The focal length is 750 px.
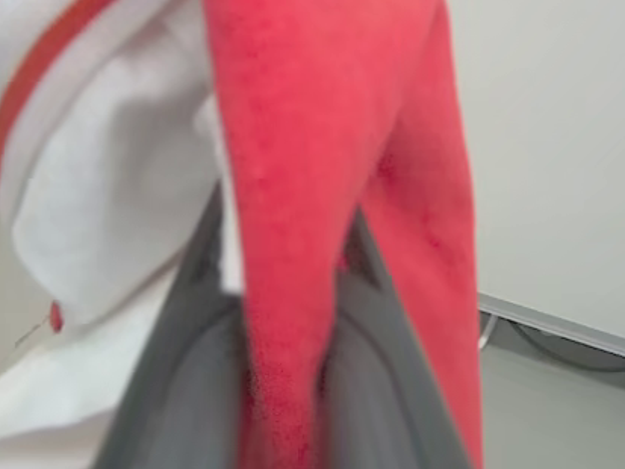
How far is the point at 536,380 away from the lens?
0.720 metres

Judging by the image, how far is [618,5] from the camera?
0.490 meters

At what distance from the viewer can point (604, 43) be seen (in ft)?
1.668

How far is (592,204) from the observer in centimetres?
59.0

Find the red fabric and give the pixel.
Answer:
(295, 247)

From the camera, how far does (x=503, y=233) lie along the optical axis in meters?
0.640
